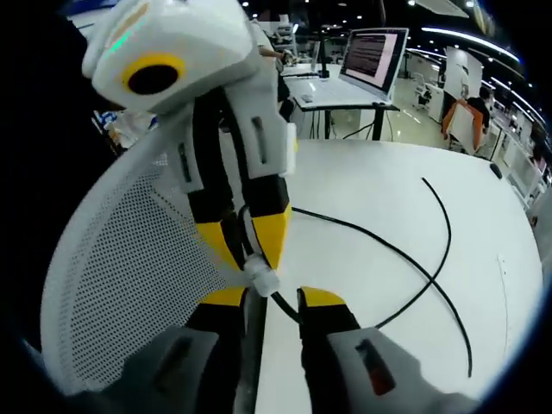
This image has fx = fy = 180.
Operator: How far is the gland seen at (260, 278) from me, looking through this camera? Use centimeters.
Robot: 11.5 cm.
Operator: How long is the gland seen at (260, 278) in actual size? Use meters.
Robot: 0.031 m.
